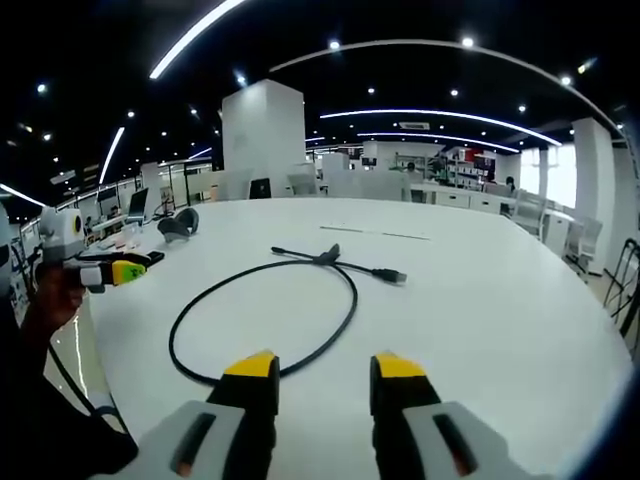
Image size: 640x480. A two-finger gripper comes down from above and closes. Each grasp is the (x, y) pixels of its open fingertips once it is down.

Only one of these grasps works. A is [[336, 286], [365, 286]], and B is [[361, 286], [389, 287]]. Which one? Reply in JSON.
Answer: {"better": "A", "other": "misses"}

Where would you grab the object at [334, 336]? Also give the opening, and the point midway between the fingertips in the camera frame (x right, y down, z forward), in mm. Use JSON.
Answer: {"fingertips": [[343, 296], [365, 295]], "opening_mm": 28, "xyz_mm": [41, 53, 263]}

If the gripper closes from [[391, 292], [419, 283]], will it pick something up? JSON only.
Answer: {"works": false, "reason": "misses"}

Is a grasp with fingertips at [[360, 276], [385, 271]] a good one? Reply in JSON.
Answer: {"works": false, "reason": "slips"}

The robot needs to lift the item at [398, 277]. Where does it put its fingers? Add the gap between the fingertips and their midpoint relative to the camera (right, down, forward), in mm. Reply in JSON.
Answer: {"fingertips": [[383, 285], [412, 278]], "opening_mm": 51, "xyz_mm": [108, 39, 284]}

